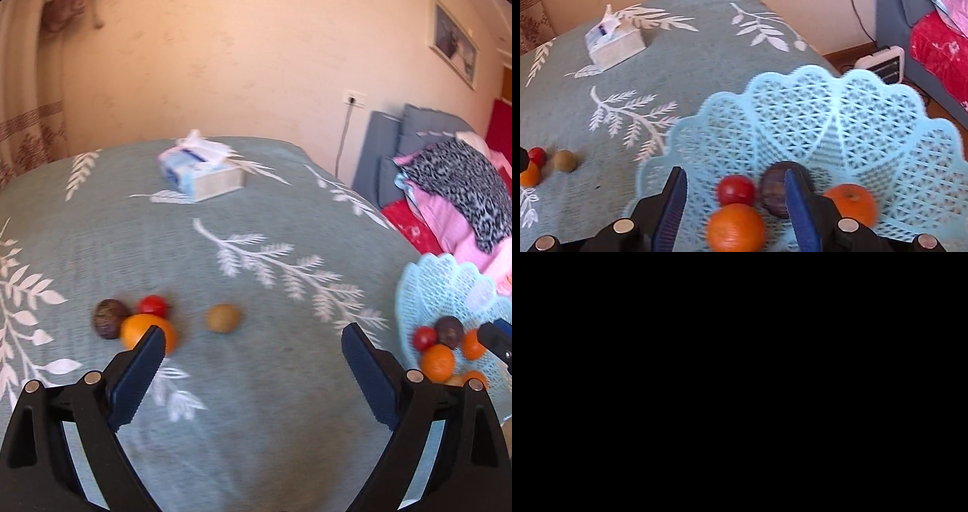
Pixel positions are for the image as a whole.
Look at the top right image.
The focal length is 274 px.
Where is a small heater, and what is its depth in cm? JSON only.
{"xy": [880, 63], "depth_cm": 115.2}
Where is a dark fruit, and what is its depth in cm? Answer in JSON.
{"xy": [774, 190], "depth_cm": 17.7}
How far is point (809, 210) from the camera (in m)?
0.087
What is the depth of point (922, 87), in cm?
117.6
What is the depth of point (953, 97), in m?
0.966
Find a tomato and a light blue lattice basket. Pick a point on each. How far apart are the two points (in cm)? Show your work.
Tomato: at (736, 190), depth ≈ 18.7 cm
Light blue lattice basket: at (847, 116), depth ≈ 20.5 cm
Offset across the image ≈ 10.2 cm
Depth offset = 20.5 - 18.7 = 1.8 cm
Straight-line distance = √(offset across the image² + depth offset²) = √(10.2² + 1.8²) = 10.4 cm
